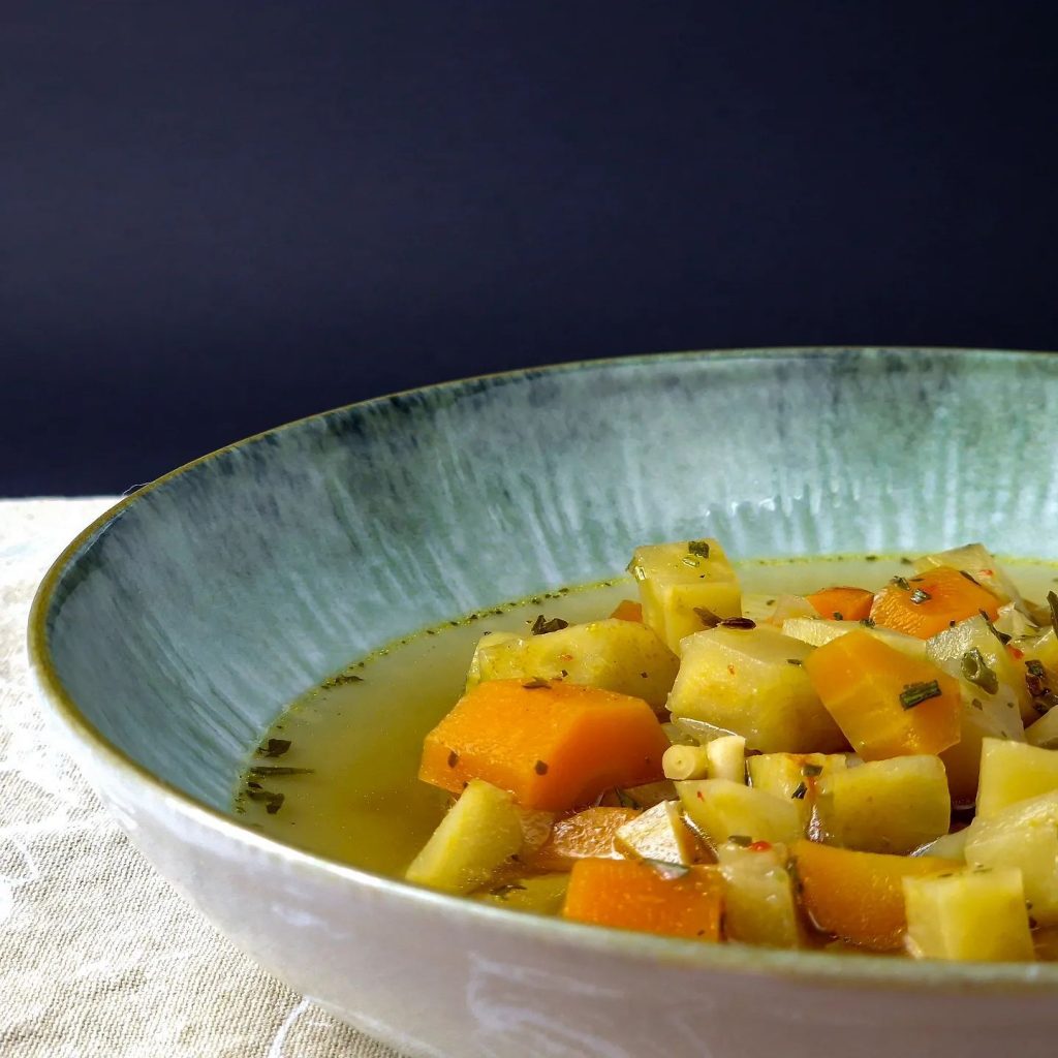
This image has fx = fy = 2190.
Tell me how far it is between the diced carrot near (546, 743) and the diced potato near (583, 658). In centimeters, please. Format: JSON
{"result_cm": 1.9}
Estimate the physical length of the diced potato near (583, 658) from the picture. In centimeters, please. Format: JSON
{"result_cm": 2.4}
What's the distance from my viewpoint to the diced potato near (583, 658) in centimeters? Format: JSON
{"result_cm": 25.3}
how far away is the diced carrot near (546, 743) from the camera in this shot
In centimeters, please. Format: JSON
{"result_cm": 23.6}
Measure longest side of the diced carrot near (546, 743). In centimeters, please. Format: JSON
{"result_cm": 2.6}
